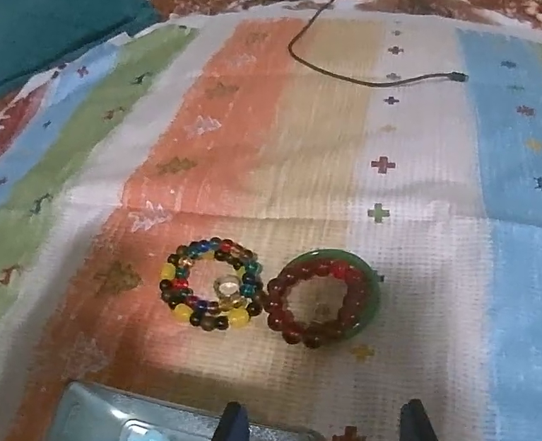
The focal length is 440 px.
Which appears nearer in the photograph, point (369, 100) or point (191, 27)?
point (369, 100)

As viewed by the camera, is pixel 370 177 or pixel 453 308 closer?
pixel 453 308

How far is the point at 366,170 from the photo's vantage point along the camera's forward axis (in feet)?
1.17

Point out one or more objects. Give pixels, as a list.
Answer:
- dark red bead bracelet (314, 304)
- multicolored bead bracelet (211, 293)
- green bangle (357, 266)

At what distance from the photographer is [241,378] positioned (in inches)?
10.00

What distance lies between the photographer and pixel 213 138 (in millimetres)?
428

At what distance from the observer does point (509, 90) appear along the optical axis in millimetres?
422

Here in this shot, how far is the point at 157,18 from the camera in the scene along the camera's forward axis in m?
0.73

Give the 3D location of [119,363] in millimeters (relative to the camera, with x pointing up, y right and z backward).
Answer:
(-92, -105, -272)

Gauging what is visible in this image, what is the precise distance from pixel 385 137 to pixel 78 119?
0.39 meters

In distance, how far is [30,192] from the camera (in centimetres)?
43.8

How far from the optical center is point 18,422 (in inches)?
9.69

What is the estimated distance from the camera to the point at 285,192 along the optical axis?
35.6cm

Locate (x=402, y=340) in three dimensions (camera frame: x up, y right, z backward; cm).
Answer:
(-7.2, 8.0, -25.0)

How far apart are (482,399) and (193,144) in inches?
13.44

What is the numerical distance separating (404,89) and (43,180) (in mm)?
405

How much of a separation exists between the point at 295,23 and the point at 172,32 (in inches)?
7.89

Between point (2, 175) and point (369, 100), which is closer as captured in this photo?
point (369, 100)
